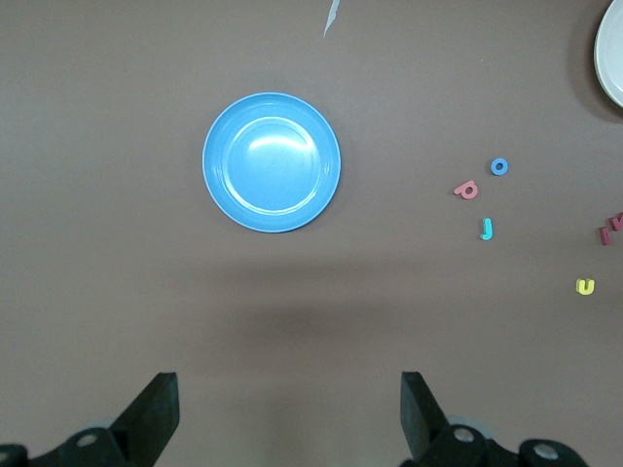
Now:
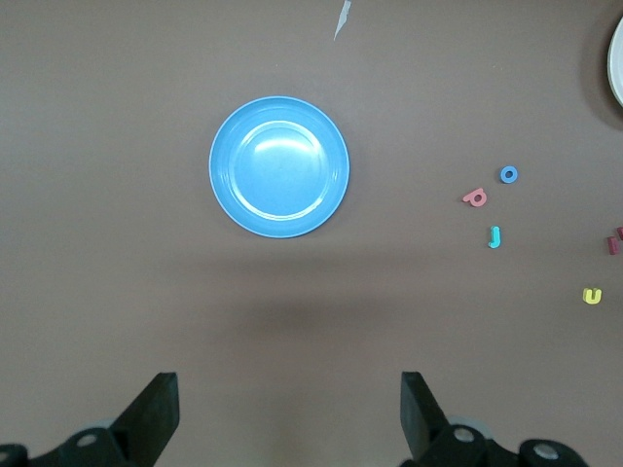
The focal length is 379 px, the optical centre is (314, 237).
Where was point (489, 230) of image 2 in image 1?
[481, 222]
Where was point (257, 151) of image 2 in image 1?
[250, 147]
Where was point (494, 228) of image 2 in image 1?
[486, 220]
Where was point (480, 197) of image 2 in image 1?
[471, 189]
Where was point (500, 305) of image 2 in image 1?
[494, 296]
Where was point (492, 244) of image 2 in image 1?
[484, 236]
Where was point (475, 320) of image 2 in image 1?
[469, 312]
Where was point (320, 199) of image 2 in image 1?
[313, 194]
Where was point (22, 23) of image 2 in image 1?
[19, 25]
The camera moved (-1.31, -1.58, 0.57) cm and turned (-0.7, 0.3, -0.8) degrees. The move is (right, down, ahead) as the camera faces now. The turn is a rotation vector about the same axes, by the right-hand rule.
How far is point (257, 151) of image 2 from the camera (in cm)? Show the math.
Match in image 1: (250, 147)
Lens distortion: small
Without the rotation = (250, 147) rotated by (0.7, -0.3, 0.8) degrees = (249, 141)
Parallax in y = 141 - 151 = -10 px
Pixels from centre = 141 - 237 = -96 px
Depth = (focal length × move down - pixels from centre × move ahead) / parallax = (379 × (-1.58) - (-96) × 0.57) / (-10) = (-598.82 - (-54.72)) / (-10) = -544.1 / (-10) = 54.4 cm
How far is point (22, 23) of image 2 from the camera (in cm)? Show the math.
Match in image 1: (19, 25)
Lens distortion: small
Without the rotation = (19, 25) rotated by (0.7, -0.3, 0.8) degrees = (17, 14)
Parallax in y = 14 - 23 = -9 px, too small to triangulate
Estimated depth ≈ 52.3 cm
